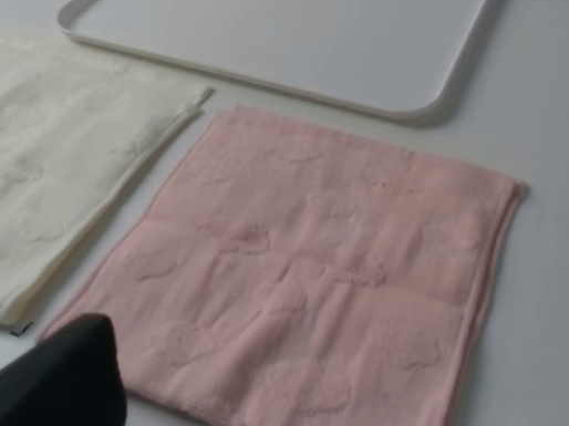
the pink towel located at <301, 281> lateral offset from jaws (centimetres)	3.6 to the left
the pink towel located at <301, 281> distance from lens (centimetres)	42.8
